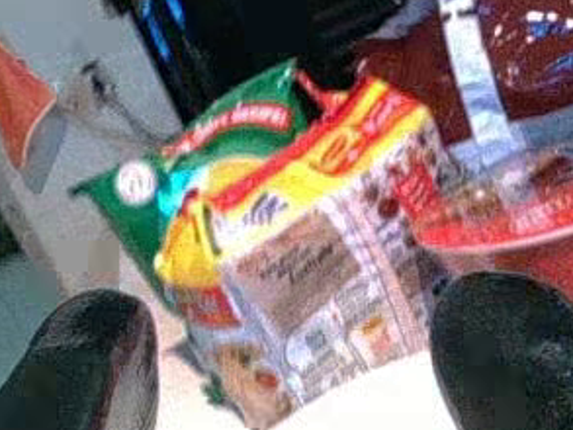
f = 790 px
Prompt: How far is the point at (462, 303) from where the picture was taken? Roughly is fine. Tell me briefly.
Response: The depth at the point at (462, 303) is 94 millimeters.

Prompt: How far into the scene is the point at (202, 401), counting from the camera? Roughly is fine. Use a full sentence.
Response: The image puts the point at (202, 401) at a depth of 515 millimeters.

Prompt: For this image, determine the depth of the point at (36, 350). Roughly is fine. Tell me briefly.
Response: The point at (36, 350) sits 81 millimeters from the camera.

